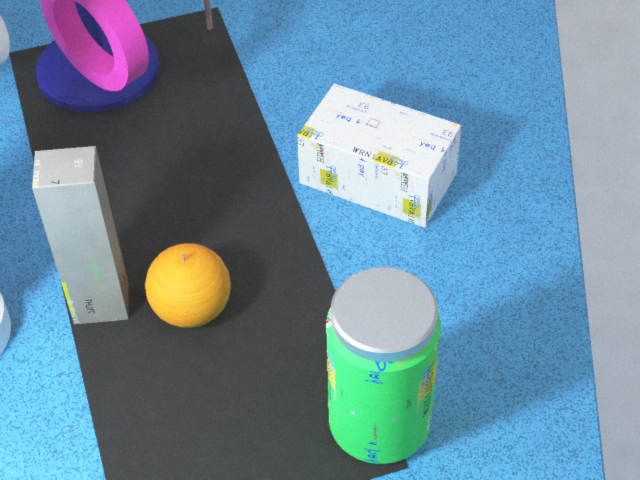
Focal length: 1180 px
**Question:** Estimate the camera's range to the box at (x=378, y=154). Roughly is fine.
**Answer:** 104 cm

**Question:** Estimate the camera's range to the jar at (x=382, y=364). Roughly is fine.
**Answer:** 81 cm

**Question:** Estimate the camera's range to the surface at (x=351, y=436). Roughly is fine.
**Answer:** 89 cm

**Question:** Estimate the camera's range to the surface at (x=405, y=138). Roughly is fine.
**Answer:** 105 cm

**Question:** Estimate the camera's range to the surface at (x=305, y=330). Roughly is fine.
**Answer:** 100 cm

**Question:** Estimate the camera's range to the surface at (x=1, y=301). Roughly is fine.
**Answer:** 98 cm

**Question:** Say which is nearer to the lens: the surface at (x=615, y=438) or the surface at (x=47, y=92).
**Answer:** The surface at (x=47, y=92)

